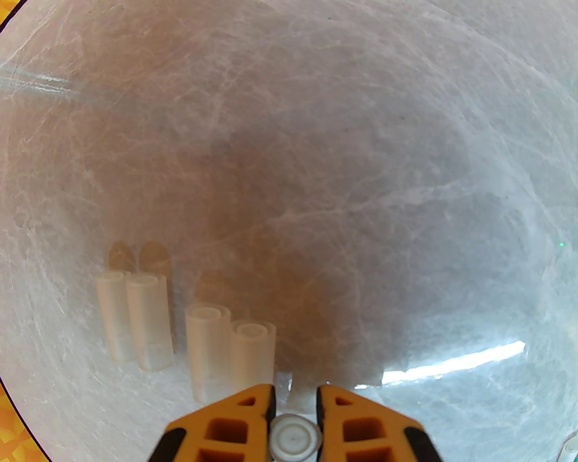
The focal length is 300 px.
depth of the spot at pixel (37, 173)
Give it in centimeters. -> 11.3 cm
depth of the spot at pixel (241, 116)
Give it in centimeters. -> 9.1 cm
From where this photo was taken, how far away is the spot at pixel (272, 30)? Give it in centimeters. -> 8.3 cm
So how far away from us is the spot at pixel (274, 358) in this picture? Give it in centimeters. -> 10.2 cm
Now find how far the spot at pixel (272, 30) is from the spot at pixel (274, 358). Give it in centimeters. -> 11.4 cm
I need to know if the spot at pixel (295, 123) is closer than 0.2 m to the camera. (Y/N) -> Y
